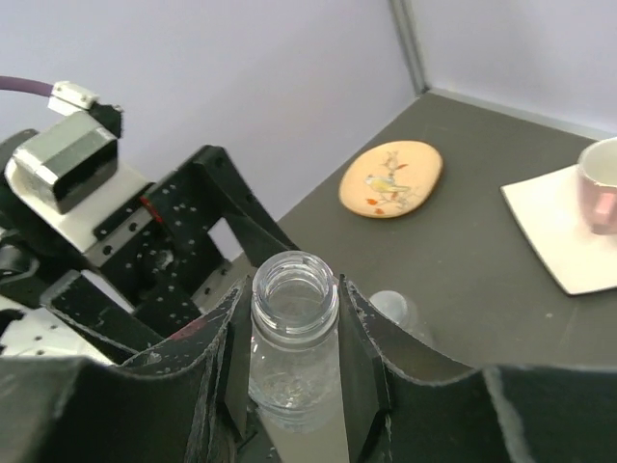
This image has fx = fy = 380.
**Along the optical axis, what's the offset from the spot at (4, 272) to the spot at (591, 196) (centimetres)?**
24.8 cm

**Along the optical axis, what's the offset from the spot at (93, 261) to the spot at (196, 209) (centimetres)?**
4.2 cm

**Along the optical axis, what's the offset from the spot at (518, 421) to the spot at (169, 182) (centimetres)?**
20.5 cm

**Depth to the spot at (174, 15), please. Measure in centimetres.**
60.4 cm

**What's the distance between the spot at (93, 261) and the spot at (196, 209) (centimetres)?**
7.0 cm

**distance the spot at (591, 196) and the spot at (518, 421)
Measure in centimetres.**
55.0 cm

